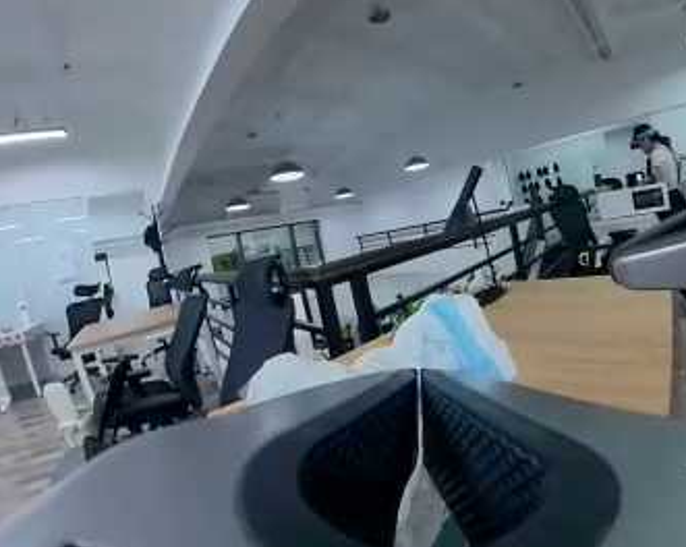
Q1. Which one is farther, camera-wise: the surface at (678, 241) or the surface at (247, 27)?
Options: the surface at (678, 241) | the surface at (247, 27)
A1. the surface at (247, 27)

Q2. Measure the straight-line distance from the surface at (635, 79) to the surface at (678, 241).
Options: 433 cm | 645 cm
A2. 645 cm

Q3. ok so the surface at (276, 94) and the surface at (340, 168), which one is further away from the camera in this shot
Options: the surface at (340, 168) | the surface at (276, 94)
A3. the surface at (340, 168)

Q4. Estimate the distance between the camera and the surface at (500, 50).
Options: 361 cm | 596 cm | 983 cm
A4. 361 cm

Q5. Give me the depth of the surface at (635, 79).
Options: 816 cm | 506 cm | 314 cm
A5. 314 cm

Q6. what depth is the surface at (456, 52) at
Options: 195 cm | 368 cm
A6. 368 cm

Q7. How far from the surface at (247, 27) is the surface at (456, 52)?
Options: 150 cm | 386 cm | 241 cm
A7. 386 cm

